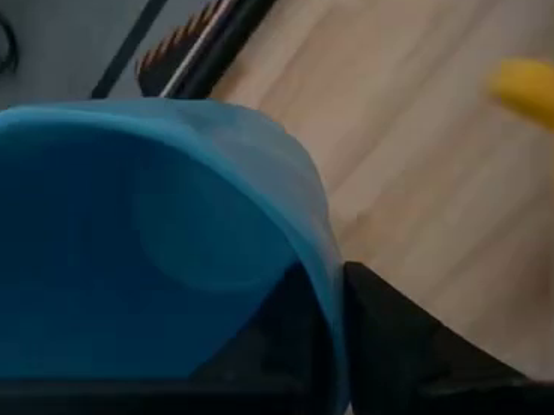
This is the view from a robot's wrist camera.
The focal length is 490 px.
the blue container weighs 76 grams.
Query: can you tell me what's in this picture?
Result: a blue cup-like container seen close up over a light wooden surface, with a blurry yellow object at the right edge and dark gripper parts along the bottom.
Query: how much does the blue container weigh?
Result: it weighs 76 grams.
Query: Tell me which of the blue mug at (104, 244) and point (453, 17) is more distant from the lens.
Result: Point (453, 17)
Query: depth from camera for point (449, 170)
Result: Approx. 11.2 in
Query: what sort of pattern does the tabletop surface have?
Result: a light wood grain
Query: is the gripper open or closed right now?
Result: it's hard to tell, since only dark parts of it show along the bottom edge.
Query: Quick one: point (136, 345) or point (456, 175), which is farther out from the camera?
Result: Point (456, 175)
Query: does point (542, 302) sit closer to the lens than point (357, 245) does
Answer yes or no.
Result: Yes
